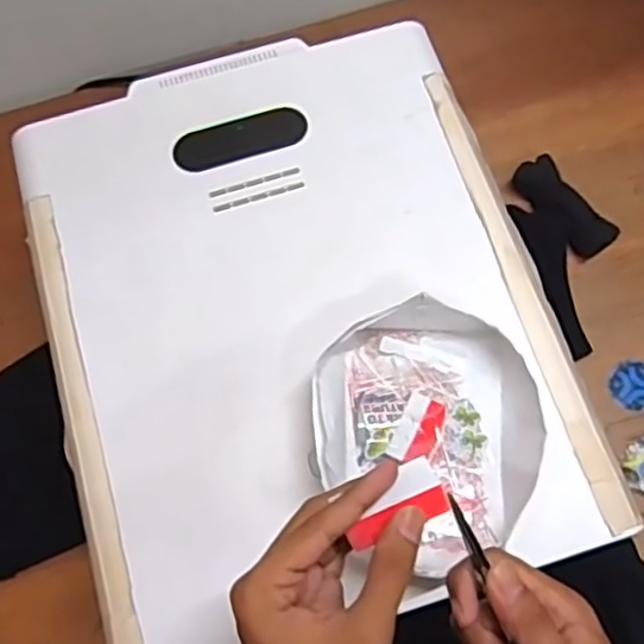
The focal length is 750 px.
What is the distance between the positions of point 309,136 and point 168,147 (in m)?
0.129

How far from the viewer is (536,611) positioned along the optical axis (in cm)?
36.0

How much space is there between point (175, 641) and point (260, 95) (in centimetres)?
47.3

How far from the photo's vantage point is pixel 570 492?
0.558m

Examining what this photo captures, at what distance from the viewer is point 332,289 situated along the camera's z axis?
2.072ft

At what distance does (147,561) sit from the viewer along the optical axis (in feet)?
1.831

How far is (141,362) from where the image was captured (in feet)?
2.006

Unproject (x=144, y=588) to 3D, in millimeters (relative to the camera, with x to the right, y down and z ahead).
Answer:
(-131, 196, 552)

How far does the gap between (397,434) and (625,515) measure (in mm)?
179

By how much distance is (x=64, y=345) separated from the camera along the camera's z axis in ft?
2.051

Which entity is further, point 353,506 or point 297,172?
point 297,172

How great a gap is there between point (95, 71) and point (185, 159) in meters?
0.468

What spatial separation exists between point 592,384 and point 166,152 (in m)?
0.476

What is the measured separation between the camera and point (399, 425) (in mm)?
563

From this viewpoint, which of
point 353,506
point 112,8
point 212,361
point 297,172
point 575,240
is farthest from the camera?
point 112,8

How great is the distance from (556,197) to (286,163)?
12.61 inches

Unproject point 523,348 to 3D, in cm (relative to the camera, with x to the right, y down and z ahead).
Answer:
(16.1, 2.1, 59.6)

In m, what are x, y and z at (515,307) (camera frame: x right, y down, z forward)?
(0.158, -0.012, 0.611)

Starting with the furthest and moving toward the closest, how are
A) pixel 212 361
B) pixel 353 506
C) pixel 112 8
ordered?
pixel 112 8 → pixel 212 361 → pixel 353 506

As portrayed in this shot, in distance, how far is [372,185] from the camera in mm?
659

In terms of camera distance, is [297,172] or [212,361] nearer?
[212,361]

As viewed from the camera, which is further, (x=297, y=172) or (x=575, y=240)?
(x=575, y=240)

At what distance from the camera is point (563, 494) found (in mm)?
557
